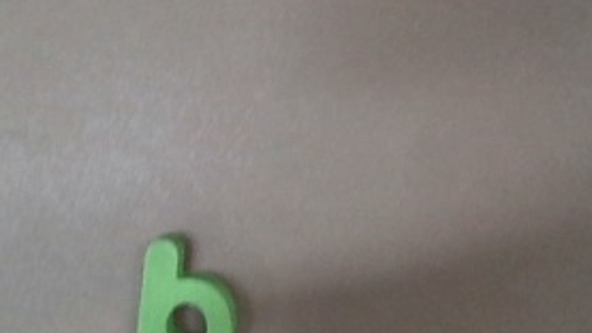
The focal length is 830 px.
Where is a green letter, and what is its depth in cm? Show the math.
Position in the image: (165, 291)
Endpoints: (142, 299), (235, 309)
Apparent size = √((235 − 142)² + (309 − 299)²) = 94 px
Physical size ≈ 2.4 cm
Depth = focal length × physical size / apparent size = 830 × 2.4 / 94 = 21.2 cm
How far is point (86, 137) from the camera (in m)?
0.21
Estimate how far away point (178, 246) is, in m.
0.21
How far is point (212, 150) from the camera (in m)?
0.21
